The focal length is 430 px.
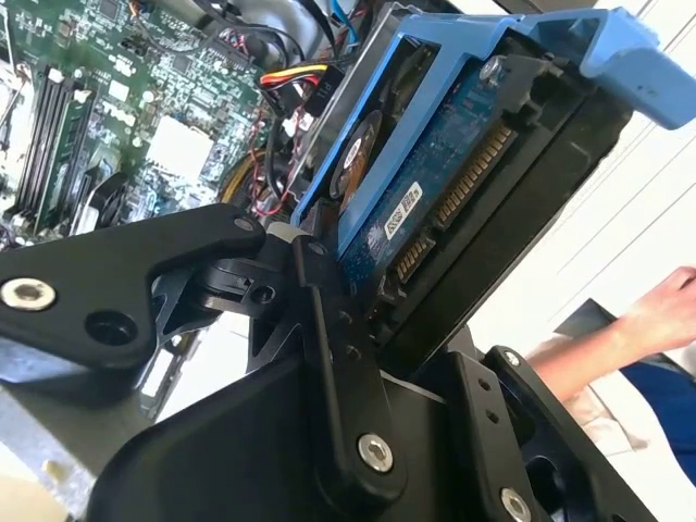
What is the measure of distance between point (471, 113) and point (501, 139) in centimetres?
1.6

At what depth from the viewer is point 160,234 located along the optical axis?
9.0 cm

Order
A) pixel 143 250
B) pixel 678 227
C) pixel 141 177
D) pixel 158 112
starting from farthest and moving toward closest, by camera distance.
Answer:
pixel 678 227 → pixel 141 177 → pixel 158 112 → pixel 143 250

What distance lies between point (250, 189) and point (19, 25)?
0.21 meters

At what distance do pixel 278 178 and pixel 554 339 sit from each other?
0.53 meters

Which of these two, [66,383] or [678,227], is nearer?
[66,383]

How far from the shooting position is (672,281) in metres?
0.58

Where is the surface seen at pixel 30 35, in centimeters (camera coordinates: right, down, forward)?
(-24.2, -17.2, 32.7)

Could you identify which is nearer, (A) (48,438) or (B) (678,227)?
(A) (48,438)

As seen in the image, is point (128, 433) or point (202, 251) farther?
point (202, 251)

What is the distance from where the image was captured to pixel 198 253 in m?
0.09

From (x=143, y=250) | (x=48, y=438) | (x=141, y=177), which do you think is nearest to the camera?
(x=48, y=438)

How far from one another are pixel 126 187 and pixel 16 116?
9.8cm

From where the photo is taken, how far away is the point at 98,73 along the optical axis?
0.34 m

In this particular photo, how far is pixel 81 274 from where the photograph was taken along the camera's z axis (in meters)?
0.07

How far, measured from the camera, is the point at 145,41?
329mm

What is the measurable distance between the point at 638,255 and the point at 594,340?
210 millimetres

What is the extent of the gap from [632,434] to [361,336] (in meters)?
0.68

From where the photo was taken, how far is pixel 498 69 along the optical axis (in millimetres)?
97

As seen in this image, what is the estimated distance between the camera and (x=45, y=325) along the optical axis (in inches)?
2.40

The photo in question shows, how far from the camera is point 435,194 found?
0.10 m

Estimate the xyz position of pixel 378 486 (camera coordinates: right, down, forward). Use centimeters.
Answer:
(0.5, 3.2, 6.1)

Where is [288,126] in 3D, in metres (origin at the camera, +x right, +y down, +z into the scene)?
(-0.043, -0.098, 0.318)
